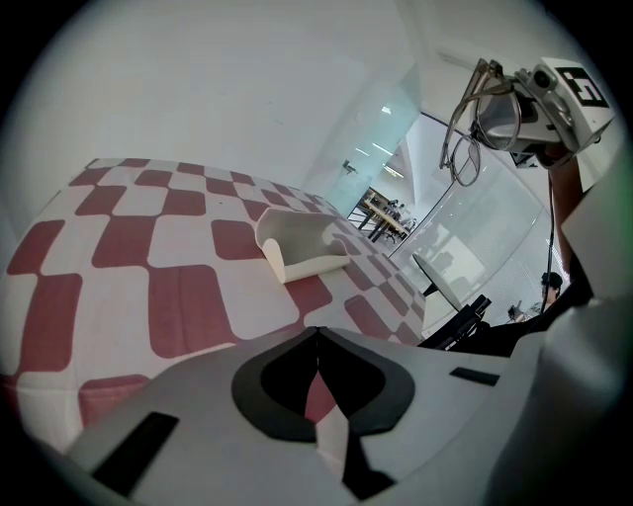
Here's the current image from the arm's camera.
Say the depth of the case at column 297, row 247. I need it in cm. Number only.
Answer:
25.0
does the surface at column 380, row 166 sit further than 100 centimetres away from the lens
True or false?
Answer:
true
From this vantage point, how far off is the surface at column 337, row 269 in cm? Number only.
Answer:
27.2
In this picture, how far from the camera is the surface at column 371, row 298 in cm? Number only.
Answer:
25.4
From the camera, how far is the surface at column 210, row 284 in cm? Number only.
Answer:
12.6
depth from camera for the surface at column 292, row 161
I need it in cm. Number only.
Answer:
106.9
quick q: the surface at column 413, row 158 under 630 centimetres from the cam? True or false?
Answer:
true
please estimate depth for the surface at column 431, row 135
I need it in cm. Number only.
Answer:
168.3
